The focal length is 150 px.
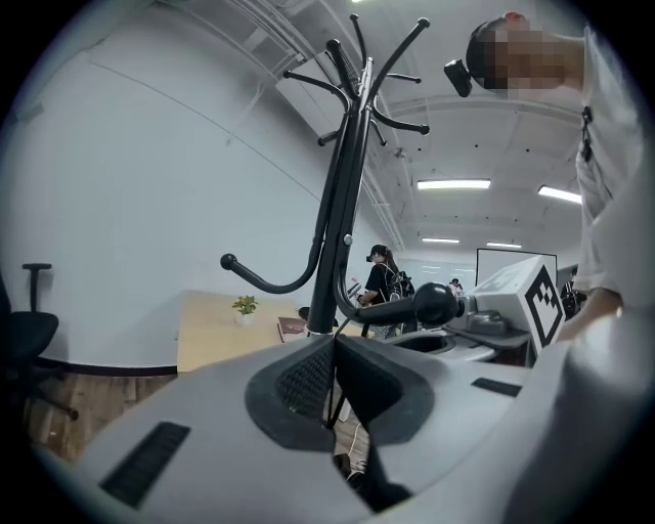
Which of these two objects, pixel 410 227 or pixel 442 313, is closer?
pixel 442 313

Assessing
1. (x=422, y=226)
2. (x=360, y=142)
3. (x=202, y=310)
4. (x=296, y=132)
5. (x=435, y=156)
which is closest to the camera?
(x=360, y=142)

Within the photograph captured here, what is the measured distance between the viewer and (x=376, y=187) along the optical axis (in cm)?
248.2

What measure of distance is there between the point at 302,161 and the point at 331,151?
2.422ft

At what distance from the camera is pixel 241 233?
49.22 inches

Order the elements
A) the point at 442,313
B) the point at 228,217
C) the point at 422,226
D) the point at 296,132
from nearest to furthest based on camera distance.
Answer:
the point at 442,313
the point at 228,217
the point at 296,132
the point at 422,226

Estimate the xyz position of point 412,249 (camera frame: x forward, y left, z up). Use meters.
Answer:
(5.365, -3.093, 0.431)

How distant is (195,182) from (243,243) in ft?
2.074

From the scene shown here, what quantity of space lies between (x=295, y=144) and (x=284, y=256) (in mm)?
1386

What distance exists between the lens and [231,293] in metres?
1.210

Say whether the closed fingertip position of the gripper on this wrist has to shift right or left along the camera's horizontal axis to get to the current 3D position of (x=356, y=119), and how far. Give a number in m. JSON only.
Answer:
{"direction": "right", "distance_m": 0.036}

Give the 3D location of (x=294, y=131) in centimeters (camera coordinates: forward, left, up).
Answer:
(155.6, 44.4, 160.0)

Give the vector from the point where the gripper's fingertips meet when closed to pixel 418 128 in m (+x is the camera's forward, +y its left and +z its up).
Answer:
(0.108, -0.160, 0.307)

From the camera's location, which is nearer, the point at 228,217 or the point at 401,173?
the point at 228,217

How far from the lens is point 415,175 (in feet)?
9.128

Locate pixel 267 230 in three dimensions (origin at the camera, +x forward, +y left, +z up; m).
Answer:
(1.478, 0.630, 0.302)

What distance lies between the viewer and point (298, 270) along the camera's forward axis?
1.885 metres

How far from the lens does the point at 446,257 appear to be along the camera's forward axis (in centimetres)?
453.8

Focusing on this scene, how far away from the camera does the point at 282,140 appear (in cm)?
146.8

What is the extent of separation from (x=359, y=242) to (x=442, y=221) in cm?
306.9

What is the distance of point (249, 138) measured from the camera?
3.781ft

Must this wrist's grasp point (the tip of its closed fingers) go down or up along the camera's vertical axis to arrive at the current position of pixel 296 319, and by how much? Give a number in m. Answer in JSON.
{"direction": "down", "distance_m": 0.271}

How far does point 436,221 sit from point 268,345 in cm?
537.4

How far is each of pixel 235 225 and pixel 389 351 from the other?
145.6cm

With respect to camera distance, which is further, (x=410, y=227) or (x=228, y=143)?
(x=410, y=227)

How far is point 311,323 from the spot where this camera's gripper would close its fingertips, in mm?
68

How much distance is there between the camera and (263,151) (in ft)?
4.302
